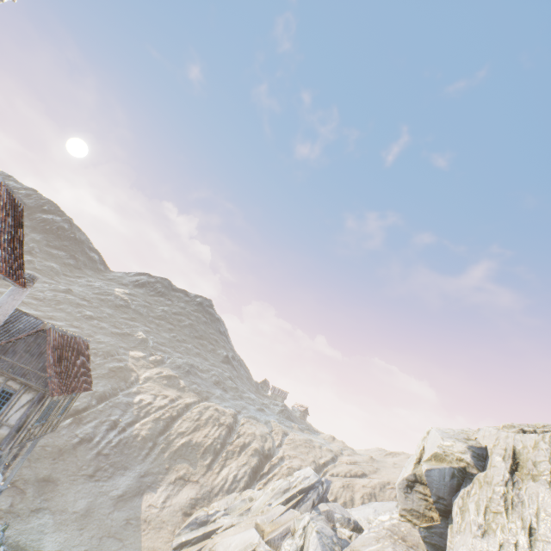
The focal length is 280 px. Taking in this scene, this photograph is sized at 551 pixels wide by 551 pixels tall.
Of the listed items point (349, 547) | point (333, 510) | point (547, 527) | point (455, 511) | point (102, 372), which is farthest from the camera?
point (102, 372)

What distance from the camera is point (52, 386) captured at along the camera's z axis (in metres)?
15.0

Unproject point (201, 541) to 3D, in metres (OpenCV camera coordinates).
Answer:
(-7.49, 27.02, 28.03)

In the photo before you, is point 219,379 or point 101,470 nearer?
point 101,470

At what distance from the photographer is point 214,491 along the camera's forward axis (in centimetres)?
3600

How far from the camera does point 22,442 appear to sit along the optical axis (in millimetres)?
15250

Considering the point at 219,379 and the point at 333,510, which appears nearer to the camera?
the point at 333,510

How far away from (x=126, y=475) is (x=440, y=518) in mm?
33528

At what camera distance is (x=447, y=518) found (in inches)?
830

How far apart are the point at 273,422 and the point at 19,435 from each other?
57.6 metres

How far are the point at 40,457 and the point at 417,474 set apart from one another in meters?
38.8

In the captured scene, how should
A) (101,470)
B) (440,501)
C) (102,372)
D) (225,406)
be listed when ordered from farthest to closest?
(225,406) → (102,372) → (101,470) → (440,501)

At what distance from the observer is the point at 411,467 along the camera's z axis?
84.9 ft

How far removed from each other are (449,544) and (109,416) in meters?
42.0

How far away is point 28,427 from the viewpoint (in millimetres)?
14977

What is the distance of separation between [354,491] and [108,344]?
54319 mm

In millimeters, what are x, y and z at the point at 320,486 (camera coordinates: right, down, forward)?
(5040, 23567, 30719)

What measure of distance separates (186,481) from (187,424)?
36.7 feet

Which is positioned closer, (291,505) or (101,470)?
(291,505)

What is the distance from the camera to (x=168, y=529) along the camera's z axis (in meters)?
28.9

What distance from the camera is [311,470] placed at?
113ft

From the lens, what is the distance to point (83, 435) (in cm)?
3491

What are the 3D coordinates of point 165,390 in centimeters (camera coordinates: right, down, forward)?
(-2219, 2323, 5569)
